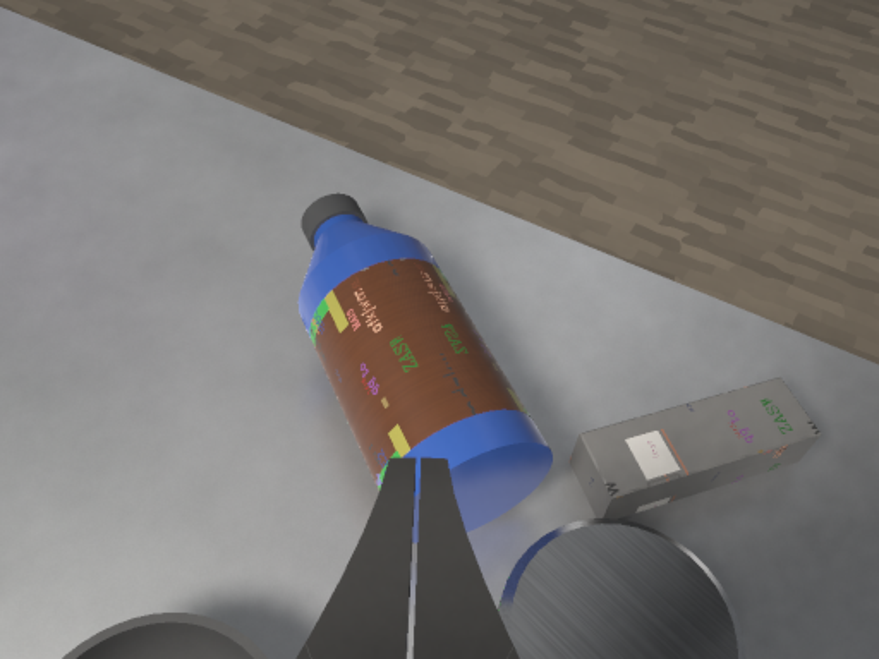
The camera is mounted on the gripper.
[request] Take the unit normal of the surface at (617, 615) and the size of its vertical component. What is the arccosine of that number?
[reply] 0°.
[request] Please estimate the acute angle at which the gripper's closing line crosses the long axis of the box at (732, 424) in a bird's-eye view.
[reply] 19°.
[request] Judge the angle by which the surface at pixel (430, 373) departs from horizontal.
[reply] 6°.
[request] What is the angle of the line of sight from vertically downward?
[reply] 38°.
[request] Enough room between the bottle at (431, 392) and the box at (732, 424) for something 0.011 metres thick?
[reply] Yes.
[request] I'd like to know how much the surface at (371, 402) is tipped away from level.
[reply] 52°.
